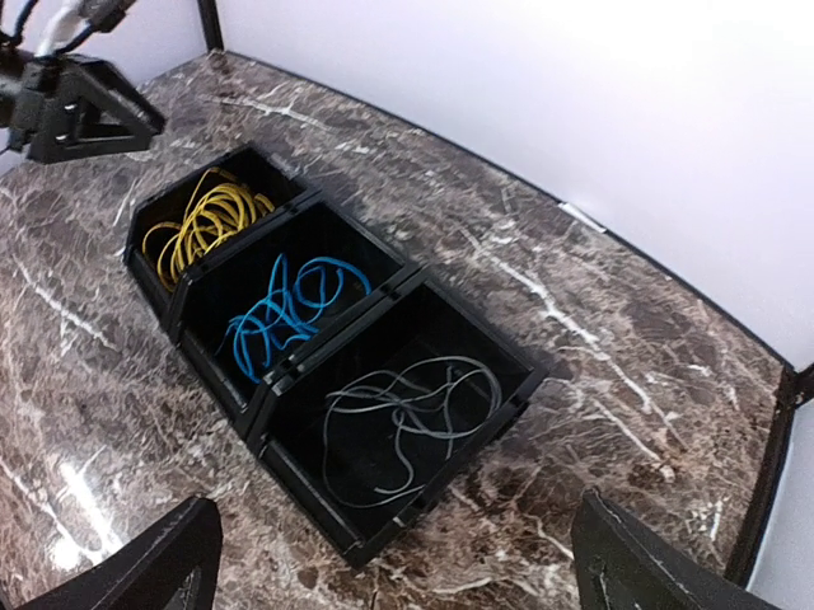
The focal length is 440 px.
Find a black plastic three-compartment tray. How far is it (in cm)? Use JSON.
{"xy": [411, 320], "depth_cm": 34.3}
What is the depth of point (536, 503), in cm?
30.1
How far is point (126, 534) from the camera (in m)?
0.267
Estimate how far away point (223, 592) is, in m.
0.252
